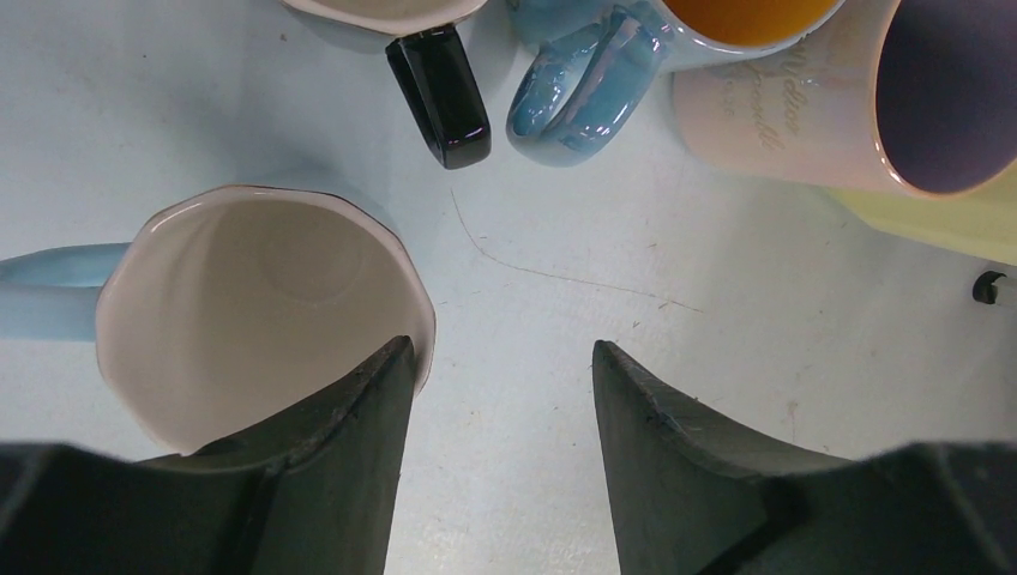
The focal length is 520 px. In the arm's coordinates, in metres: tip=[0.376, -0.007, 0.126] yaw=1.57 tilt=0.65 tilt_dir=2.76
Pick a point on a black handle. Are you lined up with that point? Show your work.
Black handle: at (428, 62)
Spot straight below the gripper: (445, 263)
Gap right in the picture ≈ -0.017 m
Gap up in the picture ≈ 0.078 m
Picture right, in the arm's axes = (cos(yaw), sin(yaw)) = (cos(1.57), sin(1.57)) = (0.001, 1.000)
Picture up, in the arm's axes = (-sin(yaw), cos(yaw)) = (-1.000, 0.001)
Move = gap right · picture right + gap up · picture up = -0.017 · (0.001, 1.000) + 0.078 · (-1.000, 0.001) = (-0.078, -0.017) m
New position = tip + move = (0.376, -0.007) + (-0.078, -0.017) = (0.298, -0.024) m
Length of the move = √((-0.078)² + (-0.017)²) = 0.080 m
Lined up (within 0.02 m)? 0.080 ≥ 0.02, so no
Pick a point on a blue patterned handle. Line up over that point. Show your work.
Blue patterned handle: at (615, 50)
Spot straight below the gripper: (445, 263)
Gap right in the picture ≈ 0.035 m
Gap up in the picture ≈ 0.082 m
Picture right, in the arm's axes = (cos(yaw), sin(yaw)) = (cos(1.57), sin(1.57)) = (0.001, 1.000)
Picture up, in the arm's axes = (-sin(yaw), cos(yaw)) = (-1.000, 0.001)
Move = gap right · picture right + gap up · picture up = 0.035 · (0.001, 1.000) + 0.082 · (-1.000, 0.001) = (-0.082, 0.035) m
New position = tip + move = (0.376, -0.007) + (-0.082, 0.035) = (0.294, 0.028) m
Length of the move = √((-0.082)² + 0.035²) = 0.089 m
Lined up to begin with (within 0.02 m)? 0.089 ≥ 0.02, so no
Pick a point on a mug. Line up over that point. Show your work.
Mug: at (835, 92)
Spot straight below the gripper: (445, 263)
Gap right in the picture ≈ 0.113 m
Gap up in the picture ≈ 0.072 m
Picture right, in the arm's axes = (cos(yaw), sin(yaw)) = (cos(1.57), sin(1.57)) = (0.001, 1.000)
Picture up, in the arm's axes = (-sin(yaw), cos(yaw)) = (-1.000, 0.001)
Move = gap right · picture right + gap up · picture up = 0.113 · (0.001, 1.000) + 0.072 · (-1.000, 0.001) = (-0.072, 0.113) m
New position = tip + move = (0.376, -0.007) + (-0.072, 0.113) = (0.304, 0.106) m
Length of the move = √((-0.072)² + 0.113²) = 0.134 m
Lined up to begin with (within 0.02 m)? 0.134 ≥ 0.02, so no
